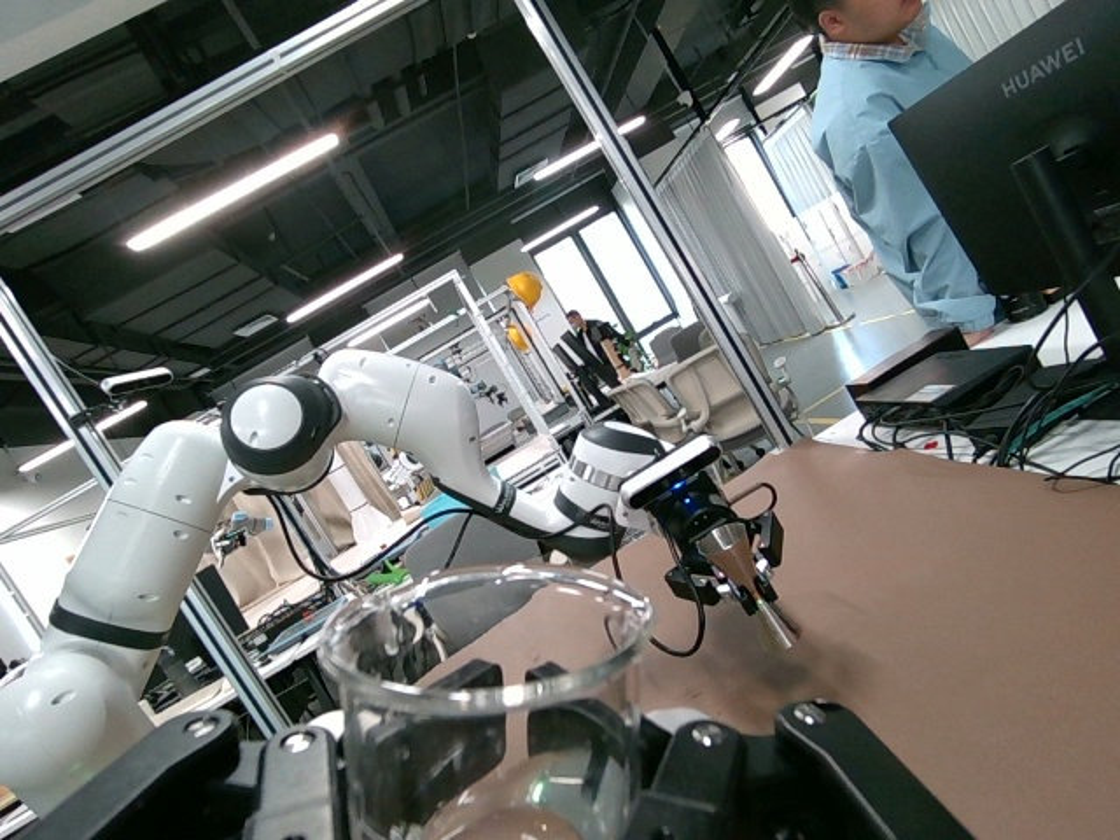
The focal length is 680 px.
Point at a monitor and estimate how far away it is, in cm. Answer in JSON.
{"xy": [1040, 97], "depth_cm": 77.3}
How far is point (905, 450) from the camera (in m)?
1.04
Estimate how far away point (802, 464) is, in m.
1.23
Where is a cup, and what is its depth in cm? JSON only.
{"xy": [534, 651], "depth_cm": 14.2}
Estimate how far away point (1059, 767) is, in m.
0.43
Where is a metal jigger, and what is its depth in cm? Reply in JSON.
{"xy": [725, 543], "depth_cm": 64.1}
